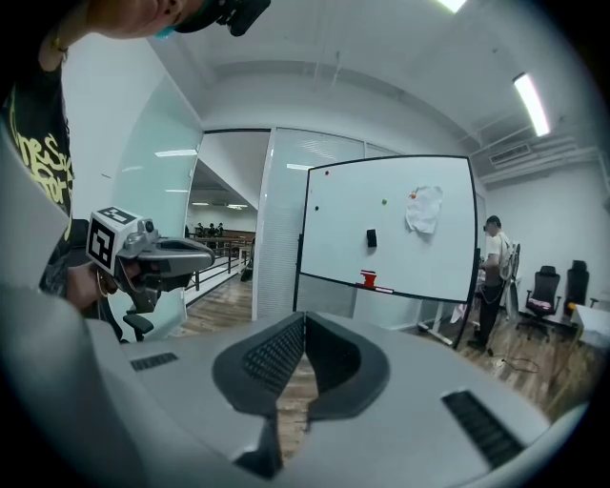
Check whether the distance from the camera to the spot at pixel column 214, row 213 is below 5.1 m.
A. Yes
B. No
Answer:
A. Yes
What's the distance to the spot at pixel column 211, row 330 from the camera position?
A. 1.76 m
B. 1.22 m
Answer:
B. 1.22 m
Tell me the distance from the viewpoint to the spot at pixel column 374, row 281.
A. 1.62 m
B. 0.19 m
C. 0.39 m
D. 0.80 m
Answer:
D. 0.80 m
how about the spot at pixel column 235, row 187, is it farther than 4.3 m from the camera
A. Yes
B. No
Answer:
B. No
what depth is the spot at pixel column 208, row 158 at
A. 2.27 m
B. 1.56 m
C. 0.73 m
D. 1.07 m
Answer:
A. 2.27 m
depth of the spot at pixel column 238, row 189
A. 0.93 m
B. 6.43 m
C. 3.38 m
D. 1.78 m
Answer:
C. 3.38 m
